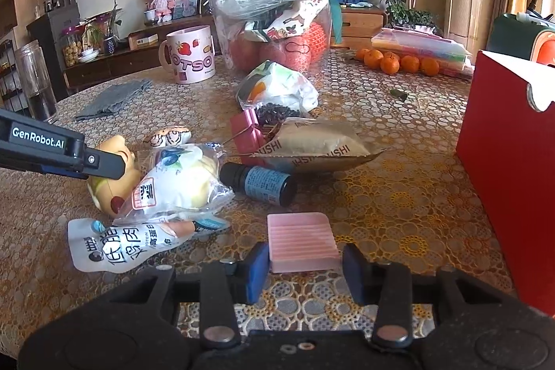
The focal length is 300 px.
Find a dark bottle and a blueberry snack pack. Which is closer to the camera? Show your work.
Dark bottle: at (258, 184), depth ≈ 21.3 cm
Blueberry snack pack: at (175, 180), depth ≈ 18.0 cm
Comparison: 18.0 < 21.3
Answer: blueberry snack pack
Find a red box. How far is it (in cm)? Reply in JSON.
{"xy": [542, 187], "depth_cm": 13.5}
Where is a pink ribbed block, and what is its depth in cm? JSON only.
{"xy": [302, 243], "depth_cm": 14.3}
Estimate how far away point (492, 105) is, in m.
0.198
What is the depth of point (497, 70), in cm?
18.6
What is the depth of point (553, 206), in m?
0.123
